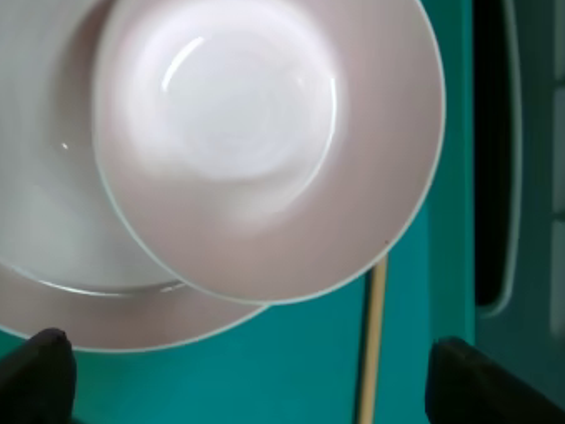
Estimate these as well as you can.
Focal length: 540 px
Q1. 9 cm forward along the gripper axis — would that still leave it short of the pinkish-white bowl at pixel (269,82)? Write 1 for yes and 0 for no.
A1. 1

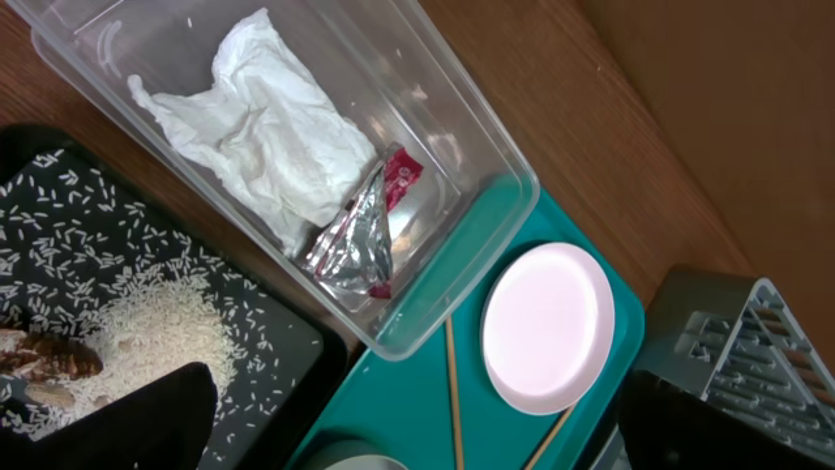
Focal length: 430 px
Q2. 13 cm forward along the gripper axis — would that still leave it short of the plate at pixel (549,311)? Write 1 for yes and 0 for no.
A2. 1

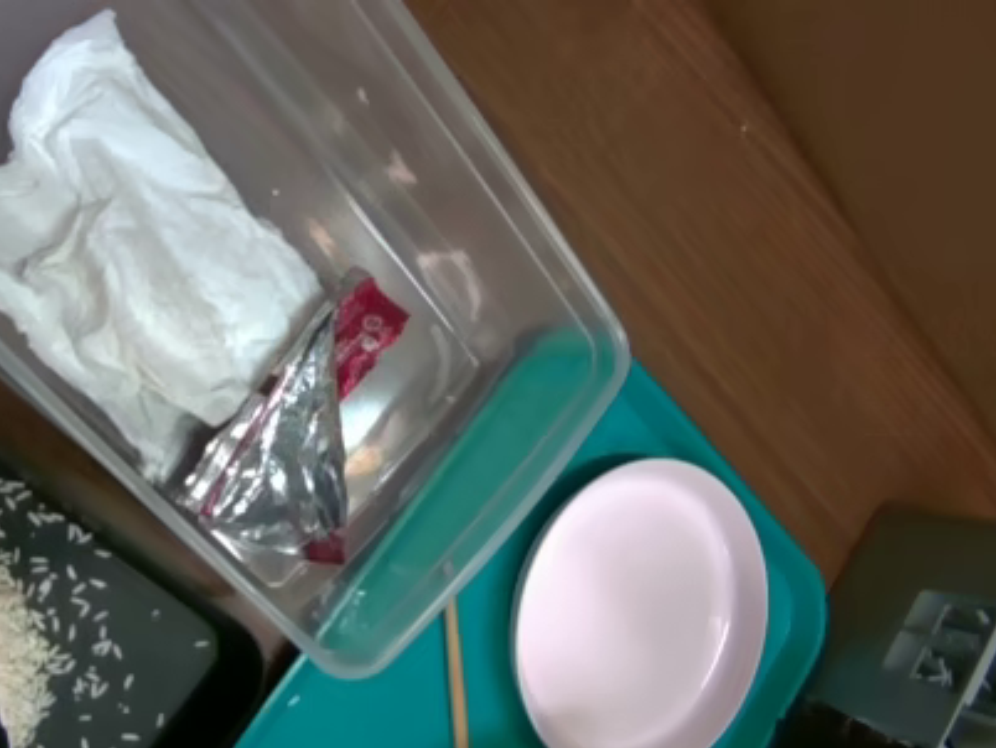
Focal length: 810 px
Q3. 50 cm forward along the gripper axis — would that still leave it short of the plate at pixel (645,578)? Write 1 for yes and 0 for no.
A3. 0

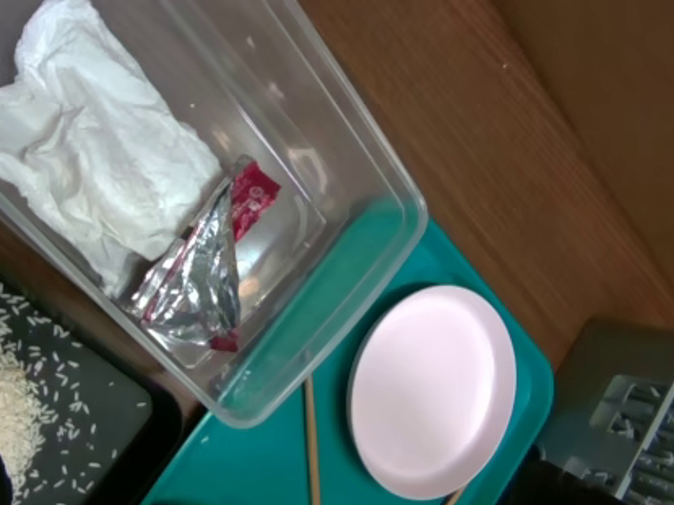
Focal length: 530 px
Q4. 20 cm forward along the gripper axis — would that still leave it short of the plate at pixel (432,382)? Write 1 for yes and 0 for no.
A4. 1

